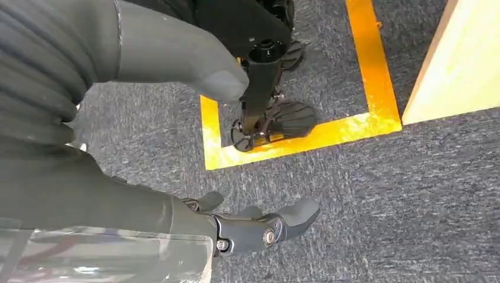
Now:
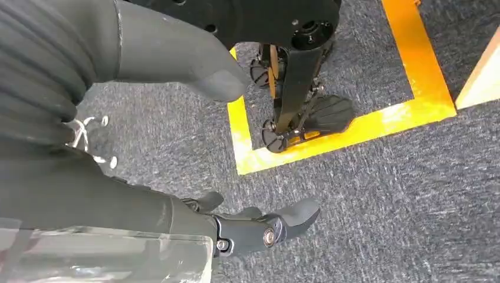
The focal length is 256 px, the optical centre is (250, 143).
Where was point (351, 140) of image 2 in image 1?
[311, 145]
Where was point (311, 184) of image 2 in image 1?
[272, 183]
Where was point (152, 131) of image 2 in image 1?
[125, 120]
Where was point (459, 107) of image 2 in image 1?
[404, 123]
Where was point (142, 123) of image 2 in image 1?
[115, 112]
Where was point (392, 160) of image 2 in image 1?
[345, 165]
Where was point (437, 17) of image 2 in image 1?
[394, 40]
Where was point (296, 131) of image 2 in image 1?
[261, 133]
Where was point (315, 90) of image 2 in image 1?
[276, 97]
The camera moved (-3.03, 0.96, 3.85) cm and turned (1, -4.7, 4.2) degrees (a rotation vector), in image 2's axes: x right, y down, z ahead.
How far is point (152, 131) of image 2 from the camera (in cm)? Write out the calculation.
Same point in image 1: (125, 120)
Lens distortion: small
Without the rotation = (125, 120) rotated by (-1, 4.7, -4.2) degrees = (149, 133)
Parallax in x = 149 - 152 = -3 px, too small to triangulate
Depth by eye: about 100.0 cm
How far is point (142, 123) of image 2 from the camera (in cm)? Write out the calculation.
Same point in image 1: (115, 112)
Lens distortion: small
Without the rotation = (115, 112) rotated by (-1, 4.7, -4.2) degrees = (139, 126)
Parallax in x = 139 - 142 = -3 px, too small to triangulate
Depth by eye: about 103.7 cm
